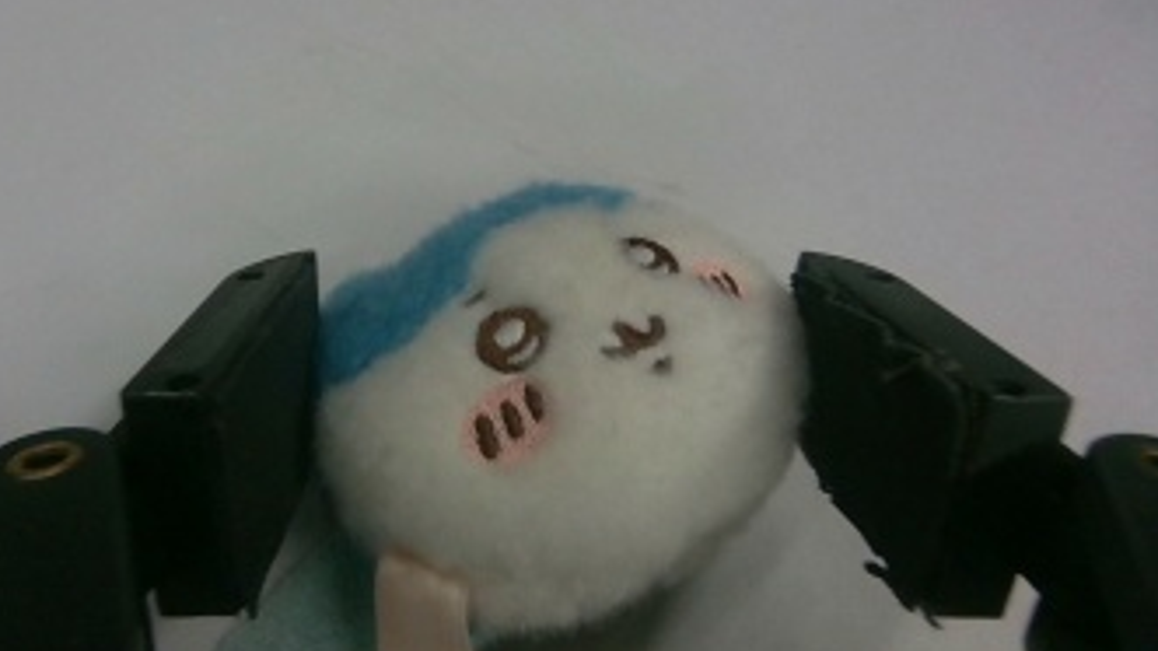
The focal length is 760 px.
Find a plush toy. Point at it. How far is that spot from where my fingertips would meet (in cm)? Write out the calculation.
Where the fingertips would meet: at (547, 331), depth ≈ 11.4 cm
Plush toy: at (561, 404), depth ≈ 7.1 cm
Ahead = object depth - fingertip depth = 7.1 - 11.4 = -4.3 cm
Right of the fingertips ≈ -0.2 cm
Down from the fingertips ≈ 0.4 cm
Distance = sqrt(ahead^2 + right^2 + down^2) = sqrt((-4.3)^2 + (-0.2)^2 + 0.4^2) = 4.3 cm
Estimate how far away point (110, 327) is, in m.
0.113
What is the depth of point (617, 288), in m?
0.078
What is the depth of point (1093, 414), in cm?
12.8
